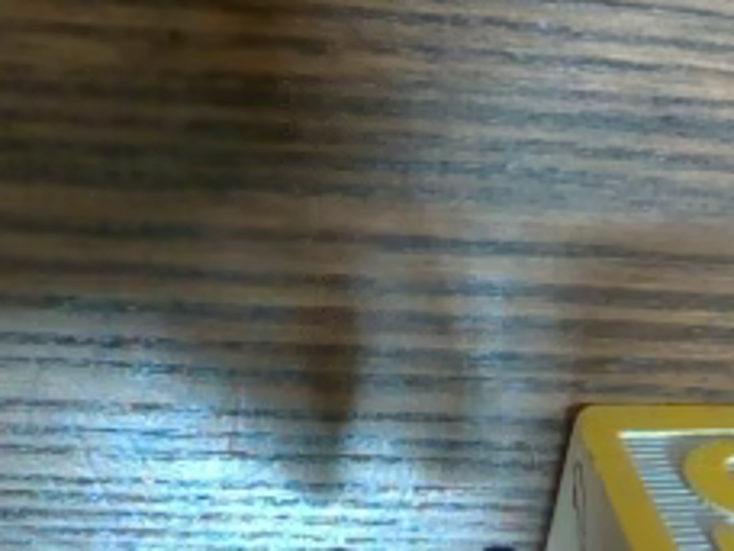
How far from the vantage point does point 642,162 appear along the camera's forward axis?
0.09 metres

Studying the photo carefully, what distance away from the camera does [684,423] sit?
0.10 meters

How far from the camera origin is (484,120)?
0.288 ft

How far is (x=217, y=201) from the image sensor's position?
0.293 feet

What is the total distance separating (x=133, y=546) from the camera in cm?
10.7

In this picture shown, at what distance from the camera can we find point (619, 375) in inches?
4.02

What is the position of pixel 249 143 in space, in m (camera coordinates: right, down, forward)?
(-0.010, -0.011, 0.087)

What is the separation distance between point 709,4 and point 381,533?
0.06m

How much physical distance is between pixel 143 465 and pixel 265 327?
0.02m

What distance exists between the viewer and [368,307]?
96mm

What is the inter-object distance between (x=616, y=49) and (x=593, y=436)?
0.122 ft

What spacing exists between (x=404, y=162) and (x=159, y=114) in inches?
0.81

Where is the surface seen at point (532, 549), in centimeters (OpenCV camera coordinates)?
(1.8, 2.9, 11.2)

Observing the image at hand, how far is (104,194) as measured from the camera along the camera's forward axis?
8.8 cm

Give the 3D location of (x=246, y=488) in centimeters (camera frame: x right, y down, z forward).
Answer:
(-1.2, 2.1, 10.5)

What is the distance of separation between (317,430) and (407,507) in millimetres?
14

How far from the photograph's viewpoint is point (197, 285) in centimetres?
9.3
